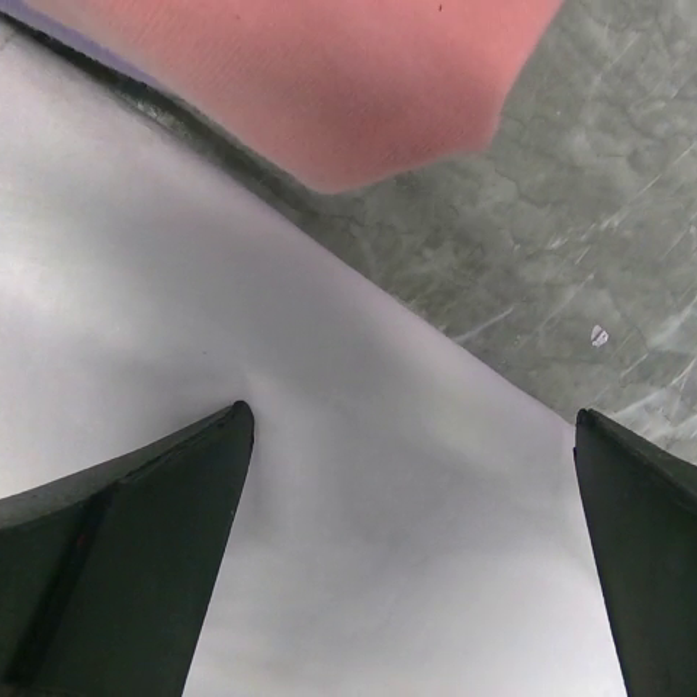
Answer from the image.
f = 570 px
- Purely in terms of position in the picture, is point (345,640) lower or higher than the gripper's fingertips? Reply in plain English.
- In the picture, point (345,640) appears lower than the gripper's fingertips.
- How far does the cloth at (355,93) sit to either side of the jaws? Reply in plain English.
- Around 0.4 cm to the left.
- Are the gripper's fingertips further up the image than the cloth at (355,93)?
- No.
